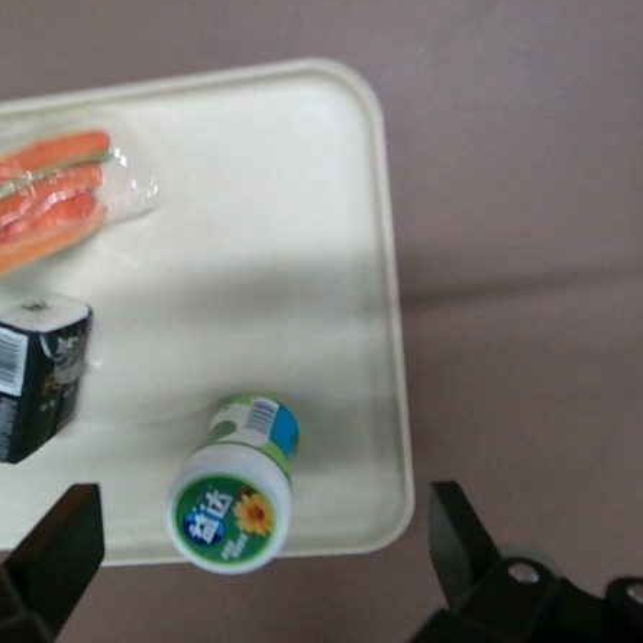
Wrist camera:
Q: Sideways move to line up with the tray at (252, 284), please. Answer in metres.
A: Estimate: 0.020 m to the left.
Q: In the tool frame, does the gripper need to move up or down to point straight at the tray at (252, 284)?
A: Move the gripper up.
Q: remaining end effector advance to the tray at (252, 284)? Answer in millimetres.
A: Around 153 mm forward.
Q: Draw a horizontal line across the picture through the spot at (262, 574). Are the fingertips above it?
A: Yes.
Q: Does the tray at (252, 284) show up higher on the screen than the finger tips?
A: Yes.
